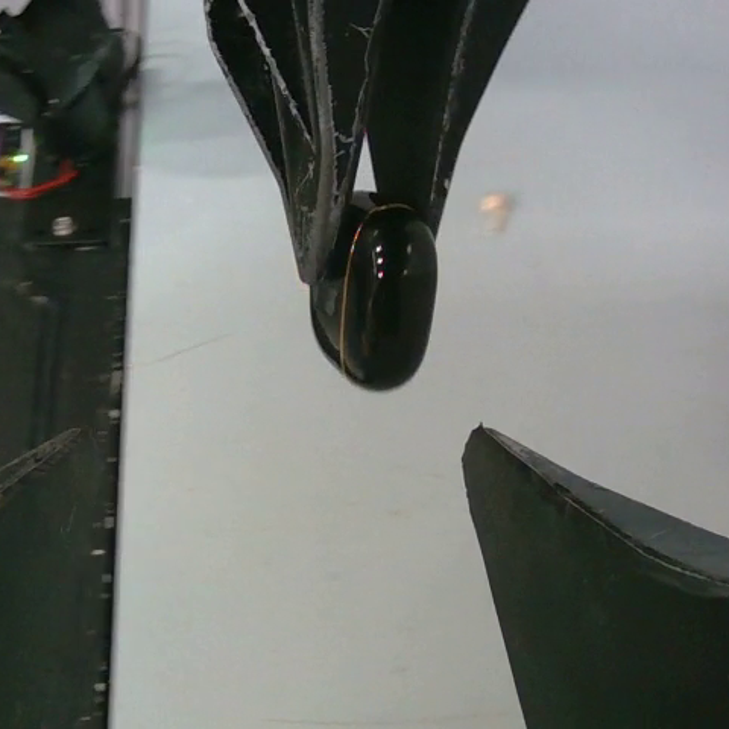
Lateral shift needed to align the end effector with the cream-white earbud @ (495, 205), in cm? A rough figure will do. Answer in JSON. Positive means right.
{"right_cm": 16}
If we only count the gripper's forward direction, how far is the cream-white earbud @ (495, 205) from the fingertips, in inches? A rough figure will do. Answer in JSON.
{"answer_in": 13}
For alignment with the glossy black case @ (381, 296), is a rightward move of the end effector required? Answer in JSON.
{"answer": true}
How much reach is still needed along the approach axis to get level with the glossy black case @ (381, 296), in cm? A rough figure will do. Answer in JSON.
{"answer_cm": 4}
